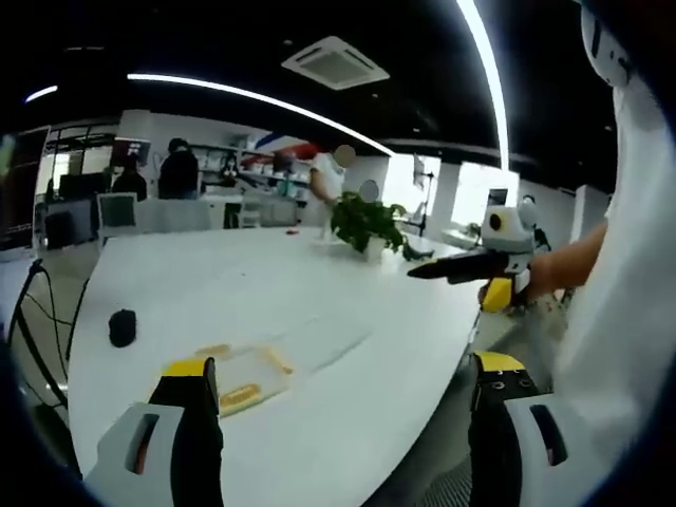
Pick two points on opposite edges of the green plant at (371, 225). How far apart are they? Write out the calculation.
Actual size: about 30.9 cm
Endpoints: (333, 215), (401, 234)
Size in pixels = sqrt((401 - 333)^2 + (234 - 215)^2) = 71 px
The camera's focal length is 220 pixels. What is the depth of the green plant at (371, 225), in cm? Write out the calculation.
Distance from the camera = focal length * actual size / size in pixels = 220 * 30.9 / 71 = 95.7 cm
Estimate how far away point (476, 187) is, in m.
4.44
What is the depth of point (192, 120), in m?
3.33
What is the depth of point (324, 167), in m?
1.69
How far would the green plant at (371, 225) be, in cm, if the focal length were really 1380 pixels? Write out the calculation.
Distance from the camera = focal length * actual size / size in pixels = 1380 * 30.9 / 71 = 600.6 cm
